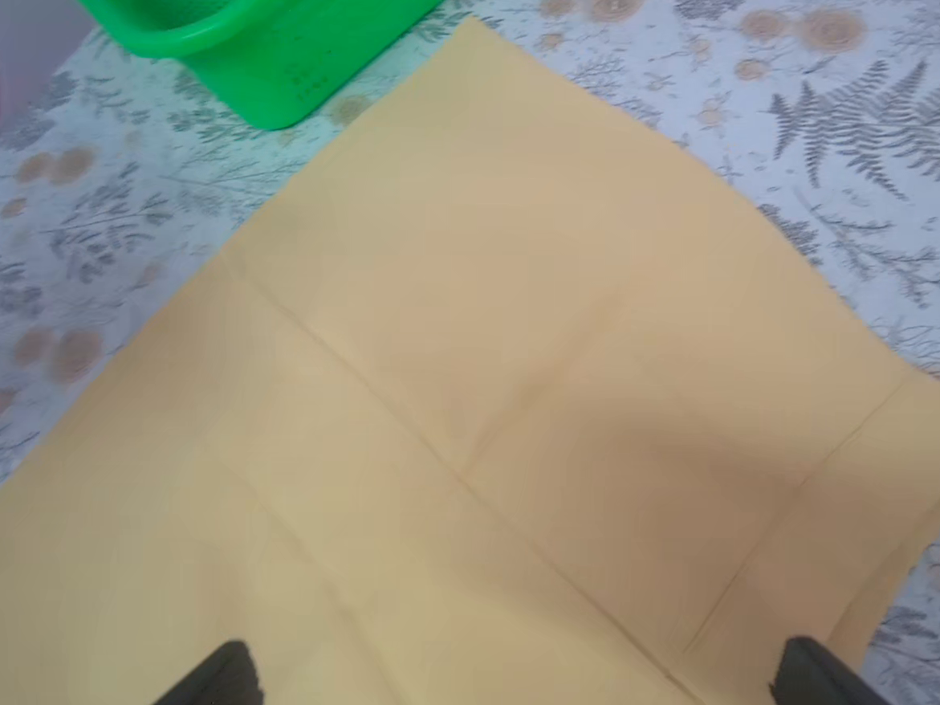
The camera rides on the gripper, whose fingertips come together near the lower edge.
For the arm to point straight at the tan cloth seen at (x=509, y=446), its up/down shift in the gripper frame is 69 mm down.
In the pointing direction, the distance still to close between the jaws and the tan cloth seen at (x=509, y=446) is 168 mm.
